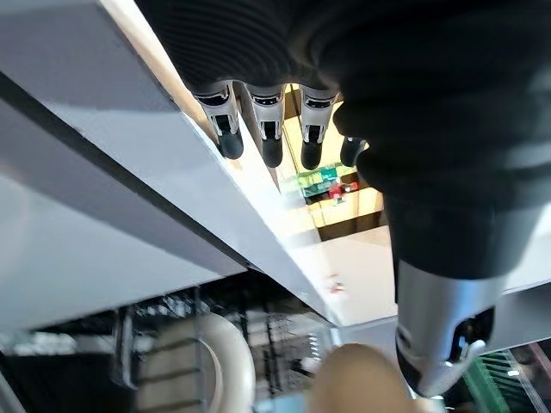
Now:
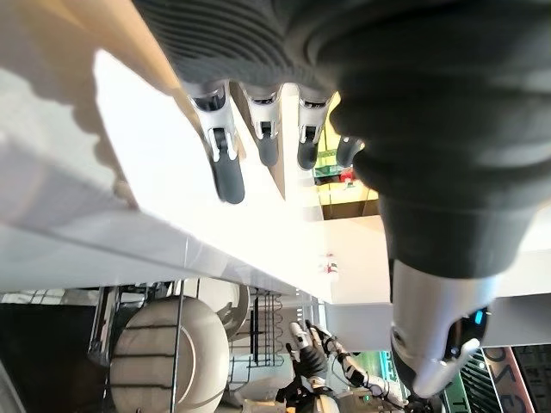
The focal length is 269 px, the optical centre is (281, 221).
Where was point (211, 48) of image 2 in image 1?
on the gripper
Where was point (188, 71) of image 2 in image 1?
on the gripper
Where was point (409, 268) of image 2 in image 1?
on the gripper
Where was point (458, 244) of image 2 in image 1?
on the gripper
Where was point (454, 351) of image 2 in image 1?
on the gripper
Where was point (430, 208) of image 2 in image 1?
on the gripper
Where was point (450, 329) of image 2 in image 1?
on the gripper
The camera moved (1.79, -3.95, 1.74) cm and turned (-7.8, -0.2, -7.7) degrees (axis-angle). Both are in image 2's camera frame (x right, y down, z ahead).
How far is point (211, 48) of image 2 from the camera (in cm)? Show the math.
Match in image 1: it moves with the camera, so can't triangulate
Depth by eye ≈ 7.5 cm
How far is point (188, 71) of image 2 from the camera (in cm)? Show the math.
Match in image 1: it moves with the camera, so can't triangulate
Depth by eye ≈ 8.5 cm
